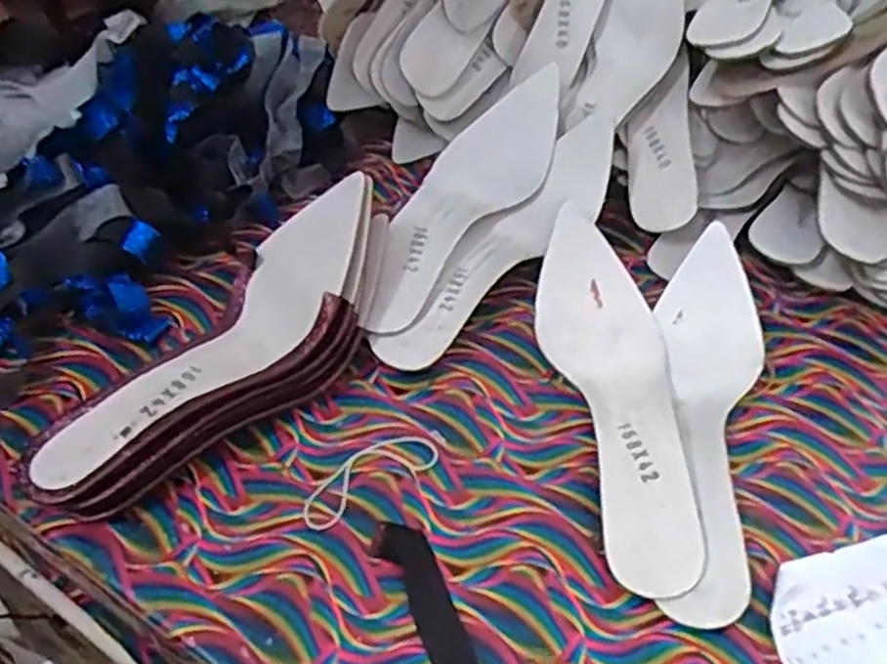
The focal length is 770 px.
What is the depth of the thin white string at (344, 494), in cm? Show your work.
Opposite edges: (301, 517), (430, 440)
Actual size ≈ 9.0 cm
Size in the image = √((430 − 301)² + (517 − 440)²) = 150 px
Depth = focal length × actual size / size in the image = 770 × 9.0 / 150 = 46.2 cm
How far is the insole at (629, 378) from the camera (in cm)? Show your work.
Opposite edges: (560, 209), (679, 595)
Actual size ≈ 25.1 cm
Size in the image = √((679 − 560)² + (595 − 209)²) = 404 px
Depth = focal length × actual size / size in the image = 770 × 25.1 / 404 = 47.8 cm
